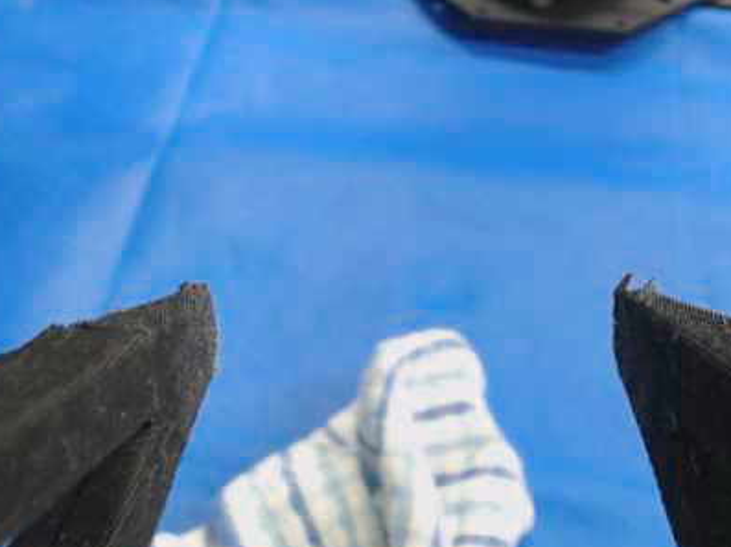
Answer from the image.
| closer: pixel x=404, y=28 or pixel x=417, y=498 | Pixel x=417, y=498 |
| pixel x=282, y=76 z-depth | 66 cm |
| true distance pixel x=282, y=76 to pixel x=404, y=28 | 9 cm |
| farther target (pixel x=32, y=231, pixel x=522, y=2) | Pixel x=522, y=2 |
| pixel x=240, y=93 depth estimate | 64 cm |
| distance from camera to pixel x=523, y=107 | 64 cm |
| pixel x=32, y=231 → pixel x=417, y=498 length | 26 cm |
